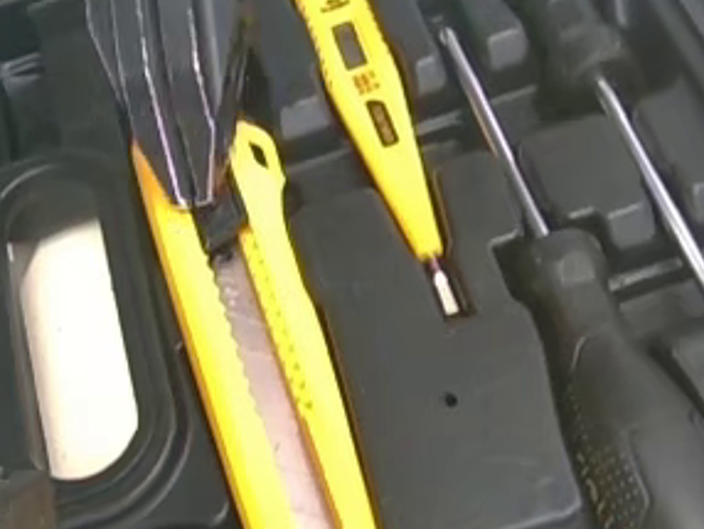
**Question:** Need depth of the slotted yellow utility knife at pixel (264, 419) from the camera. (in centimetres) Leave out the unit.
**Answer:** 20.0

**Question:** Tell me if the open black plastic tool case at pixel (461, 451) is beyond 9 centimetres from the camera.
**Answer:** yes

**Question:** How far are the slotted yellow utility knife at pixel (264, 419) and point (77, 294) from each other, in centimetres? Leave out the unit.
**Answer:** 7.1

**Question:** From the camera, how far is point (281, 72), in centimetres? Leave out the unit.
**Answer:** 25.1

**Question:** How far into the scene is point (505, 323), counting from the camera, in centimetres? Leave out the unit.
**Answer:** 20.8

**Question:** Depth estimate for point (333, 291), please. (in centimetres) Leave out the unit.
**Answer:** 21.6

